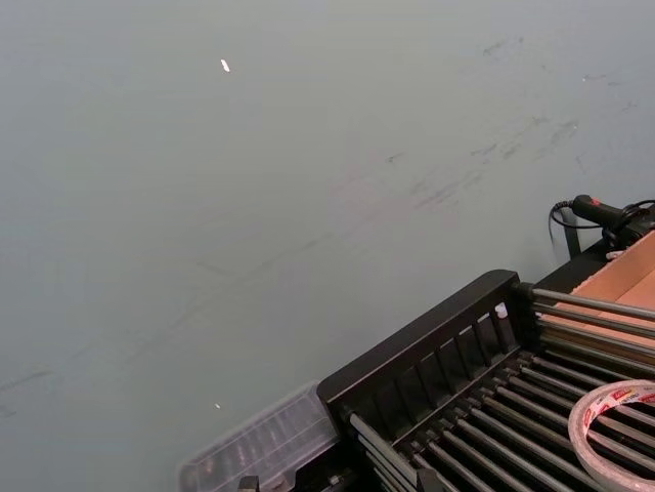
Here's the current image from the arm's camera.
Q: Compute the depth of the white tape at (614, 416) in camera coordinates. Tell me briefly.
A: The white tape at (614, 416) lies at roughly 12 inches from the camera.
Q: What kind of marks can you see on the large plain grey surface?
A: It has faint dark scuffs and streaks, plus a few small white specks.
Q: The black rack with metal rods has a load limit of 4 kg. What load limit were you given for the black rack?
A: 4 kg
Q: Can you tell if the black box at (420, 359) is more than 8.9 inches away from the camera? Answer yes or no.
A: Yes
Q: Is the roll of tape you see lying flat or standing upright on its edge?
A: The roll of tape is lying flat.
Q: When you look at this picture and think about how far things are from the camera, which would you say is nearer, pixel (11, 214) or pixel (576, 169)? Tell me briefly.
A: Comparing pixel (11, 214) and pixel (576, 169), the smaller distance from the camera belongs to pixel (11, 214).
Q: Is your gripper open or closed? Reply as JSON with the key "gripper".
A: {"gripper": "open"}
